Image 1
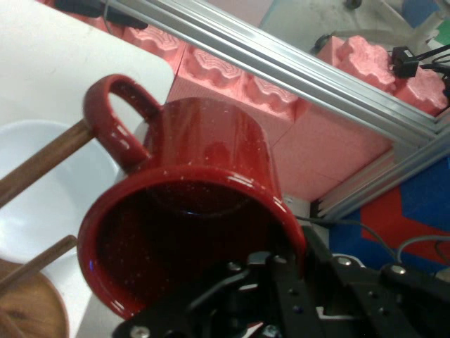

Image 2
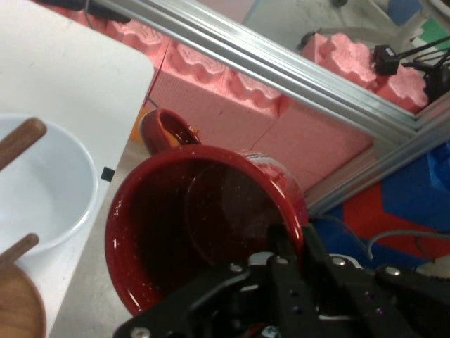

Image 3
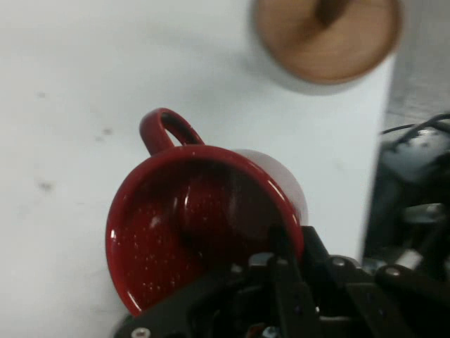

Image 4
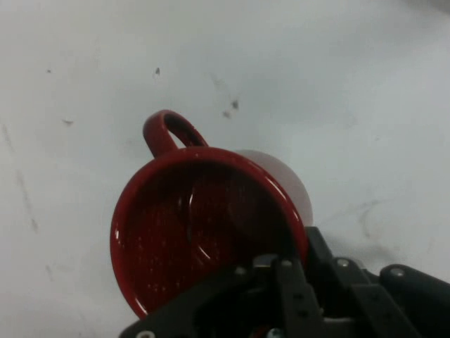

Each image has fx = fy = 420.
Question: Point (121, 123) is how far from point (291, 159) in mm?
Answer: I'd say 163 millimeters.

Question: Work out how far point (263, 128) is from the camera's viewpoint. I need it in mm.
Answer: 374 millimeters.

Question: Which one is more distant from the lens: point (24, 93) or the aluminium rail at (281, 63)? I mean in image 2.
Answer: The aluminium rail at (281, 63), I'd say.

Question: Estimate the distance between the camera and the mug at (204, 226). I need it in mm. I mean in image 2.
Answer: Somewhere near 231 millimeters.

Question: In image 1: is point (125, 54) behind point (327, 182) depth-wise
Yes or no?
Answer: No

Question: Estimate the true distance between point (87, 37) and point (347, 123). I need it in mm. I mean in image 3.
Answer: They're about 290 millimeters apart.

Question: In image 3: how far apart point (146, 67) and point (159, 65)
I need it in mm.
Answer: My estimate is 14 millimeters.

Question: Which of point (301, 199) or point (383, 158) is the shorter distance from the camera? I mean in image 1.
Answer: Point (383, 158) is closest.

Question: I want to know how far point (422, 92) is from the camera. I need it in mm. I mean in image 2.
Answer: It's roughly 1004 millimeters from the lens.

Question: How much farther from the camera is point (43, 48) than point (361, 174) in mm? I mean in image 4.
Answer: Close to 64 millimeters.

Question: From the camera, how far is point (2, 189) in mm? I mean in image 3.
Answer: Close to 449 millimeters.

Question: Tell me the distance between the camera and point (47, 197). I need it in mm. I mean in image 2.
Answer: Depth: 468 millimeters.

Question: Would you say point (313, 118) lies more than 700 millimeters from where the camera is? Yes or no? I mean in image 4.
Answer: No

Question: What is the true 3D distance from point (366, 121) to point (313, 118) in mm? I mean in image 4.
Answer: Looks like 42 millimeters.

